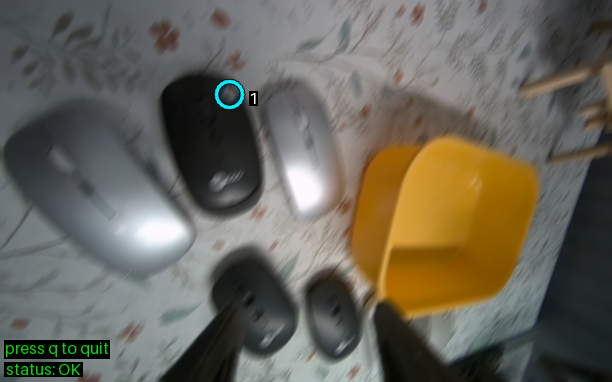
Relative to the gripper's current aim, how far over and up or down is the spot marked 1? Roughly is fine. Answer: Left 5 centimetres, then up 8 centimetres
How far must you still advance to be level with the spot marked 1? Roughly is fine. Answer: 10 centimetres
